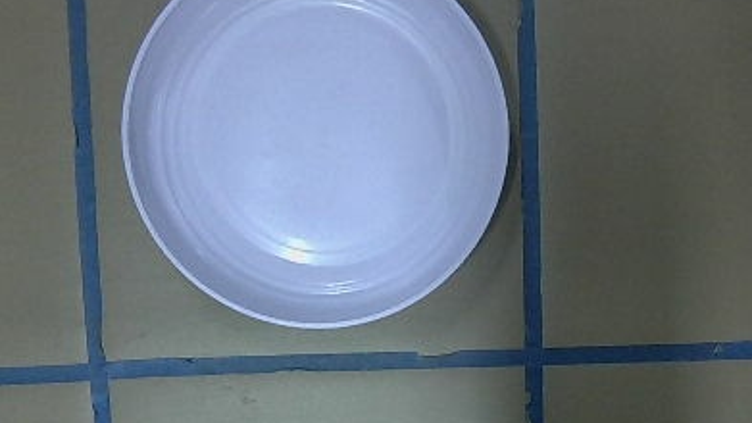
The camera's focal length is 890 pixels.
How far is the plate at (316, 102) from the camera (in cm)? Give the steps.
Physical span ≈ 20.2 cm
Opposite edges: (124, 133), (506, 133)
Span in the image = 506 - 124 = 382 px
Depth = focal length × physical span / span in the image = 890 × 20.2 / 382 = 47.1 cm
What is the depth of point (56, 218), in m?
0.494
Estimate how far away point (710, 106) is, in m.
0.490
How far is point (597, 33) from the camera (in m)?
0.486
